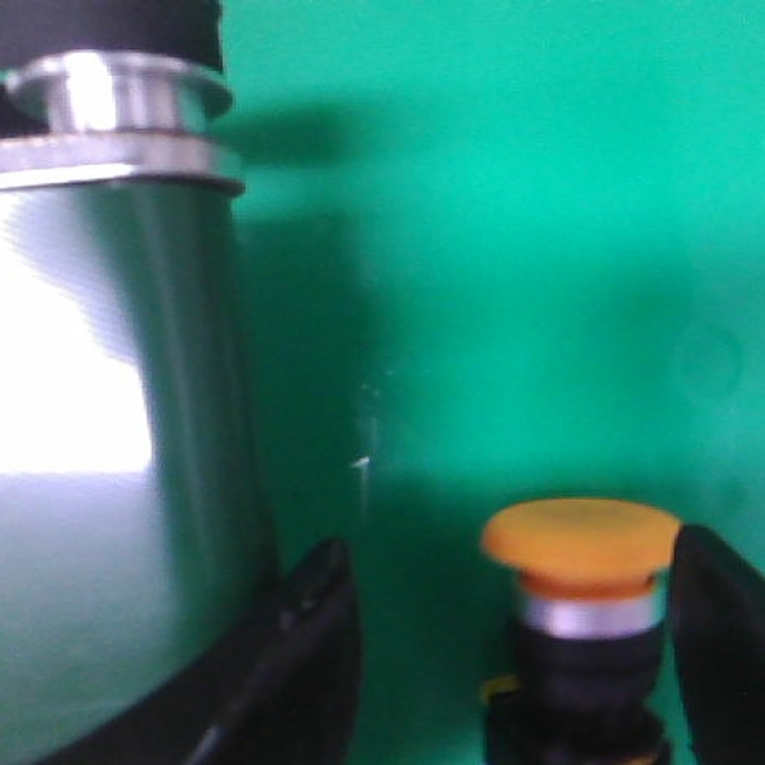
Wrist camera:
Estimate the camera's range to the green belt at pixel x=643, y=249. Use cm. About 16.2 cm
How far off are the gripper fingertips from the button at pixel x=577, y=569 (cm)? About 1.4 cm
Quick one: lateral offset from the jaws to the green belt at pixel x=643, y=249 (cm)? 2.4 cm to the right
From the wrist camera, does the shiny metal cylinder at pixel x=96, y=414 show up left or right of the gripper? Left
Quick one: depth of the shiny metal cylinder at pixel x=96, y=414 (cm)? About 10.4 cm
